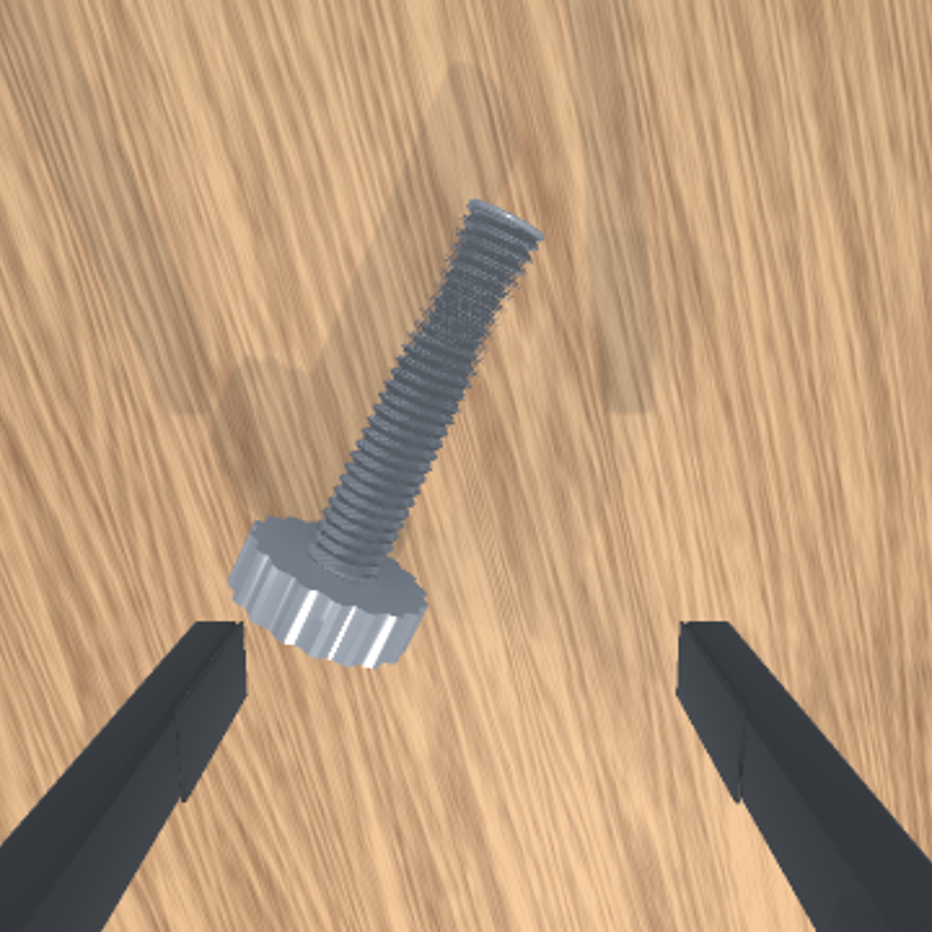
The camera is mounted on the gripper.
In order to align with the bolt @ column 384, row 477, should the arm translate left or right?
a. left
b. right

a

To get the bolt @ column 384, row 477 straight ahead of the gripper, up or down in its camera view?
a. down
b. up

b

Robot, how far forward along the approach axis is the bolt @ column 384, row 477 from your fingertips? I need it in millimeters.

22 mm

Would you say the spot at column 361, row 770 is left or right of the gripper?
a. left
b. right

a

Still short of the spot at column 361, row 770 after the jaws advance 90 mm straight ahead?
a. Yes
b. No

b

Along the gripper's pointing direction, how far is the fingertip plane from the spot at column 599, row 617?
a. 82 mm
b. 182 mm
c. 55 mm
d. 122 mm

c

